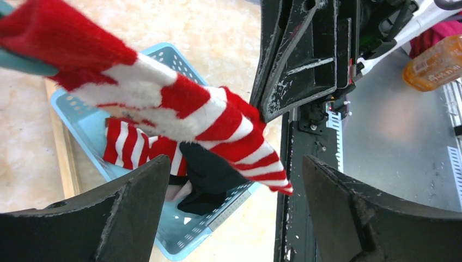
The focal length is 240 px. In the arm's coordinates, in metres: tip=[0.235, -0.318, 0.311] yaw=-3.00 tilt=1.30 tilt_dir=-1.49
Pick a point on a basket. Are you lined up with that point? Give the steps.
Basket: at (185, 228)
Going straight down, the gripper lands at: (234, 161)
Offset right in the picture ≈ -0.015 m
Offset up in the picture ≈ -0.033 m
Picture right, in the arm's axes = (cos(yaw), sin(yaw)) = (cos(-3.00), sin(-3.00)) = (-0.990, -0.141)
Picture up, in the arm's axes = (-sin(yaw), cos(yaw)) = (0.141, -0.990)
Move = offset right × picture right + offset up × picture up = -0.015 × (-0.990, -0.141) + (-0.033) × (0.141, -0.990) = (0.010, 0.035) m
Goal = tip + move = (0.235, -0.318) + (0.010, 0.035) = (0.245, -0.283) m
Length of the move = √(0.010² + 0.035²) = 0.036 m
Lined up (within 0.02 m)? 0.036 ≥ 0.02, so no
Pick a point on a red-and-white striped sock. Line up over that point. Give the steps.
Red-and-white striped sock: at (180, 110)
Going straight down, the gripper lands at: (234, 161)
Offset right in the picture ≈ -0.034 m
Offset up in the picture ≈ 0.000 m
Picture right, in the arm's axes = (cos(yaw), sin(yaw)) = (cos(-3.00), sin(-3.00)) = (-0.990, -0.141)
Picture up, in the arm's axes = (-sin(yaw), cos(yaw)) = (0.141, -0.990)
Move = offset right × picture right + offset up × picture up = -0.034 × (-0.990, -0.141) + 0.000 × (0.141, -0.990) = (0.034, 0.005) m
Goal = tip + move = (0.235, -0.318) + (0.034, 0.005) = (0.269, -0.313) m
Length of the move = √(0.034² + 0.005²) = 0.034 m
Already lined up (within 0.02 m)? 0.034 ≥ 0.02, so no
